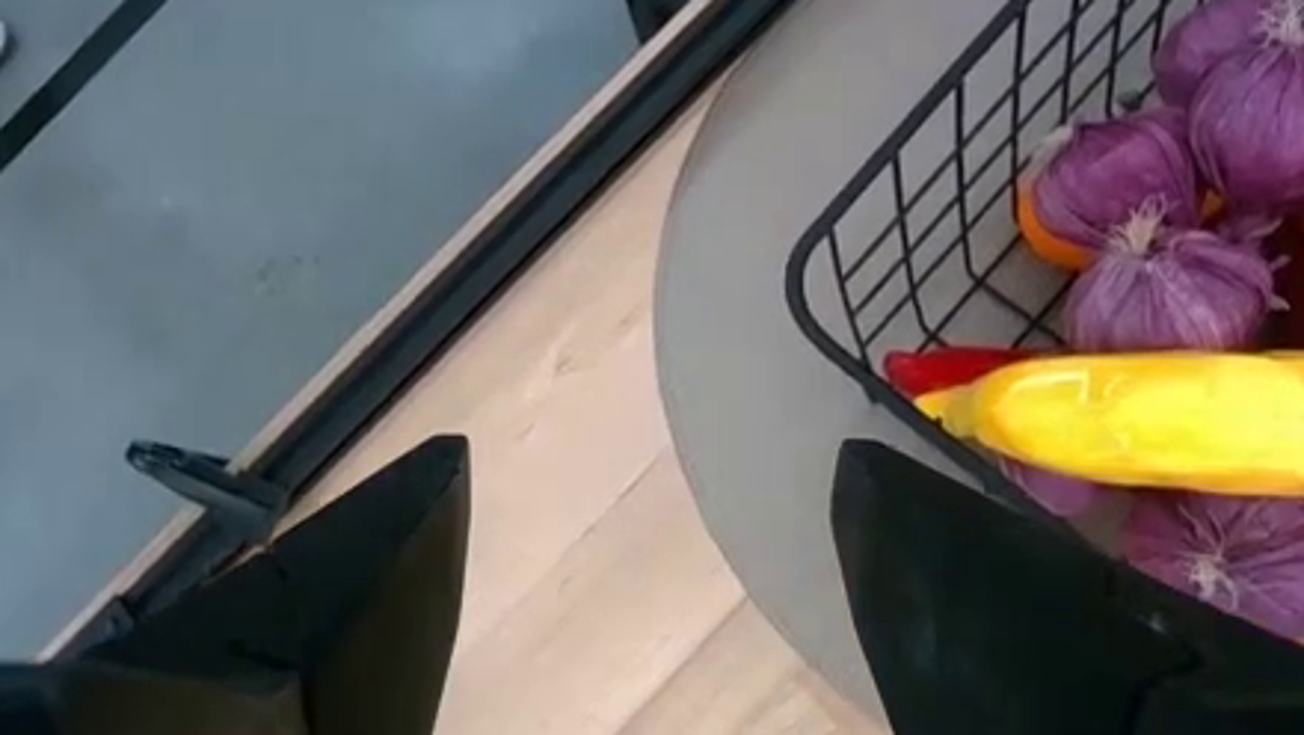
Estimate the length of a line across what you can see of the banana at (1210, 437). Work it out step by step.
Actual span ~ 3.4 cm
Endpoints: (1209, 494), (1212, 355)
Apparent span = sqrt((1212 - 1209)**2 + (494 - 355)**2) = 139 px
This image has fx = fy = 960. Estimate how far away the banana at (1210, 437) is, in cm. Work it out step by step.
Distance from the camera = focal length * actual span / apparent span = 960 * 3.4 / 139 = 23.5 cm
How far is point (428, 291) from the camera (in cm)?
43.4
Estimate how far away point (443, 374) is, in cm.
43.0
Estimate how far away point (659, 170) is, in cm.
43.2
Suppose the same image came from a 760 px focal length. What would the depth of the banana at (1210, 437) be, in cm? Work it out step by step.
Distance from the camera = focal length * actual span / apparent span = 760 * 3.4 / 139 = 18.6 cm
